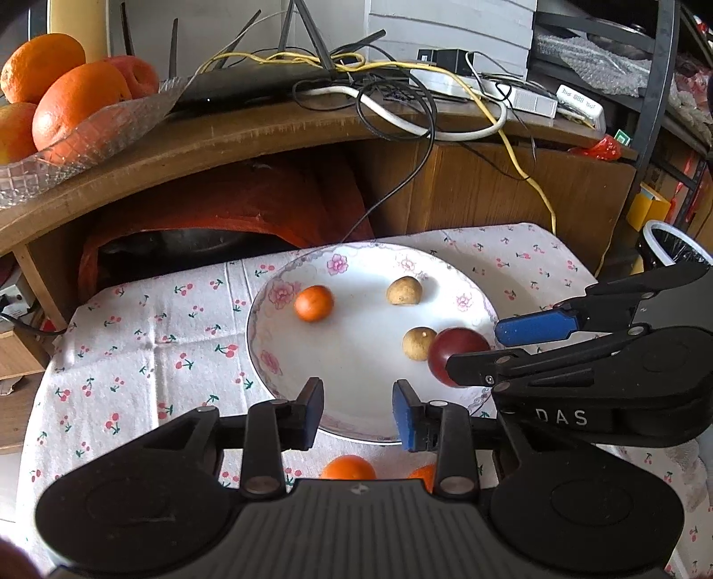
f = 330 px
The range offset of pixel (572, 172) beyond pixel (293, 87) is 7cm.
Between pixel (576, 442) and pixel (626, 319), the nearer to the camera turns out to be pixel (576, 442).
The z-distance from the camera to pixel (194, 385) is 22cm.
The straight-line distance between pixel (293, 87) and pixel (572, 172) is 37cm.
